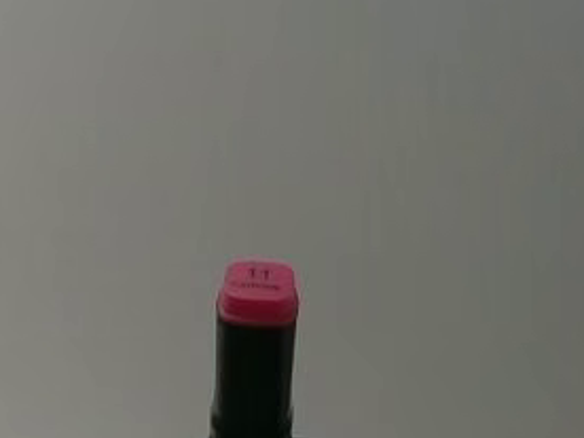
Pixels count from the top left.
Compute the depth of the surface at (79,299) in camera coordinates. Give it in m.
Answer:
The camera is 0.440m from the surface at (79,299).
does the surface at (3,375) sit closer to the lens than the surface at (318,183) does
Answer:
No
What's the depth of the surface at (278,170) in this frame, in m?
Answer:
Depth: 0.371m.
